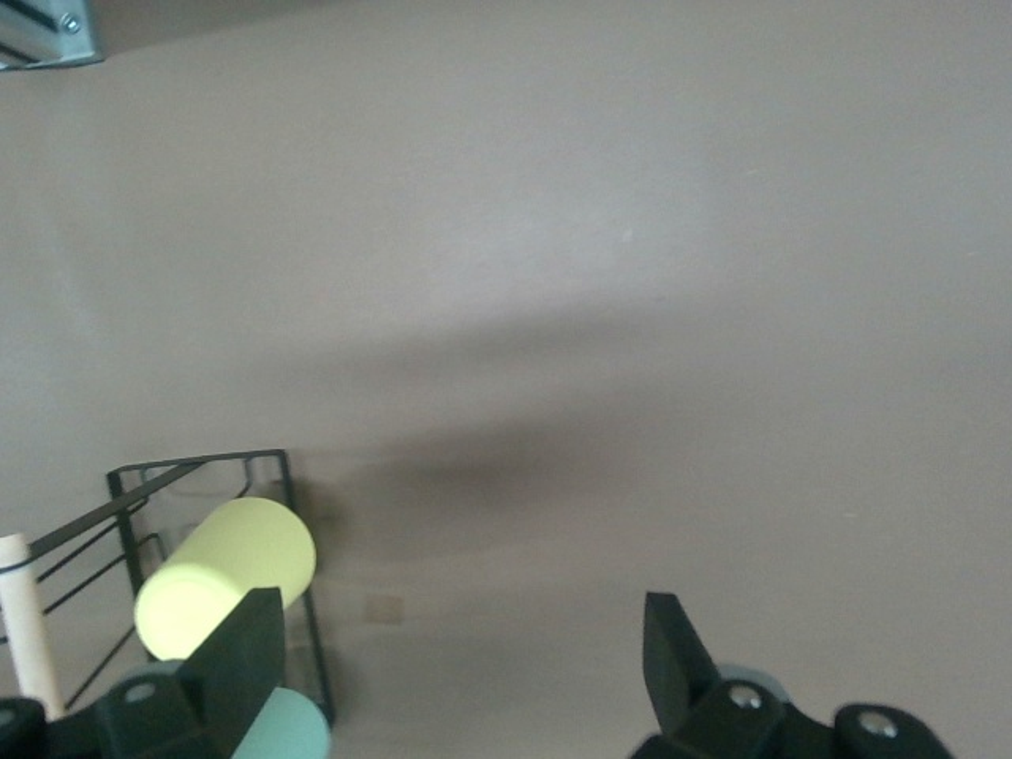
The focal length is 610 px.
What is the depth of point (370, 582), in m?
0.463
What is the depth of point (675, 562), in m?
0.455
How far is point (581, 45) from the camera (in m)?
0.402
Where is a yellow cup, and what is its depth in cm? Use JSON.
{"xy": [250, 544], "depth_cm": 35.2}
